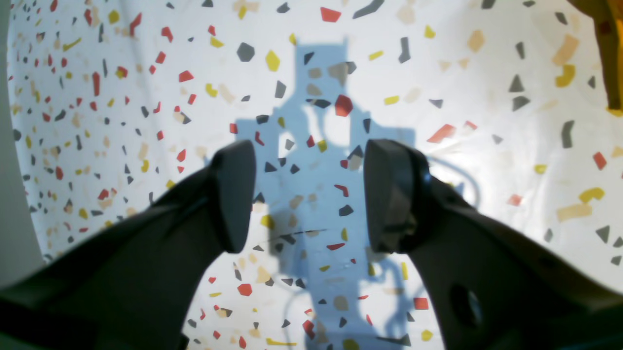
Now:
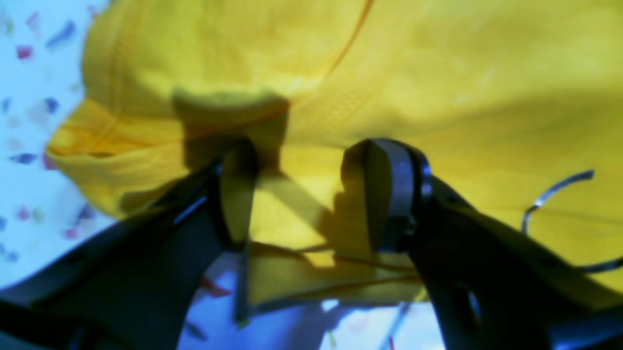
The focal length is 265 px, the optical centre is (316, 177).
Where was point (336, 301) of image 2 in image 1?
hidden
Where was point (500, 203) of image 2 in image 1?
out of view
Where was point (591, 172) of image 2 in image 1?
out of view
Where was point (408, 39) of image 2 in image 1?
out of view
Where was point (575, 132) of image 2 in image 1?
out of view
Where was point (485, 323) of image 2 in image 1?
on the gripper
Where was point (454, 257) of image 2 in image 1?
on the gripper
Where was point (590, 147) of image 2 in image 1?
out of view
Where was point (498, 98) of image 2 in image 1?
out of view
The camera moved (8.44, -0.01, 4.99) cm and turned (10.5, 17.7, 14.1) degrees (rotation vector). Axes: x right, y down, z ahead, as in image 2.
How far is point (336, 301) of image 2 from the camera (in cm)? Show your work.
Match in image 1: hidden, so can't triangulate
Depth: about 11.3 cm
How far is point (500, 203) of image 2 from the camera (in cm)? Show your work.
Match in image 1: out of view, so can't triangulate
Depth: about 11.1 cm
